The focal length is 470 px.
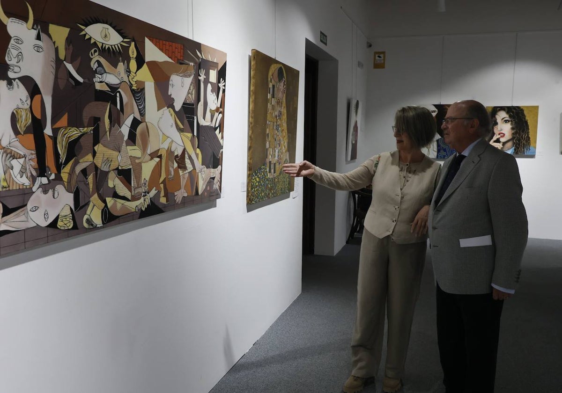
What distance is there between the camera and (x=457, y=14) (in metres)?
8.39

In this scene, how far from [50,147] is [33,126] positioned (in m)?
0.10

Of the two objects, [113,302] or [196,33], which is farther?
[196,33]

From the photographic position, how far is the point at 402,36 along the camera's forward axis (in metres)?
8.72

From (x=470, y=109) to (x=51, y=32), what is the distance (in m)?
1.97

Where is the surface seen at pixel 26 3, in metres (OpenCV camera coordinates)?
(-0.82, -0.62, 1.52)

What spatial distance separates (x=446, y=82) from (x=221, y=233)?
6.86 meters

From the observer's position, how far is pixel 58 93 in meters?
1.68

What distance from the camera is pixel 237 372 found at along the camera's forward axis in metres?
3.27

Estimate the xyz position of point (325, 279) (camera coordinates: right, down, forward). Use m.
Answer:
(0.53, 1.00, 5.67)

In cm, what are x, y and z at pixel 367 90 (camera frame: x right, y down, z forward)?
(166, -203, 902)

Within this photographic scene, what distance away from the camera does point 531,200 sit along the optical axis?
8328mm

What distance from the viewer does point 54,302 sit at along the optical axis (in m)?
1.73

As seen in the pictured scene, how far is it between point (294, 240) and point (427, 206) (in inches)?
82.5

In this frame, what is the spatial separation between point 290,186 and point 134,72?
2.44m

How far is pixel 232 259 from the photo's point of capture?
324 cm

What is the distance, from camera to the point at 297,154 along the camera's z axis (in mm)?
4672

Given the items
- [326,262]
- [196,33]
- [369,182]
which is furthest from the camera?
[326,262]

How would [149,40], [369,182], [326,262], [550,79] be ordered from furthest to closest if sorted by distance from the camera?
[550,79]
[326,262]
[369,182]
[149,40]

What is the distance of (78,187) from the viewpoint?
179cm

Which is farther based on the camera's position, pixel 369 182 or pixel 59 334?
pixel 369 182

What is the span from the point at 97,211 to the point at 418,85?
785 centimetres

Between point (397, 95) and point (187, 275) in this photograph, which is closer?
point (187, 275)
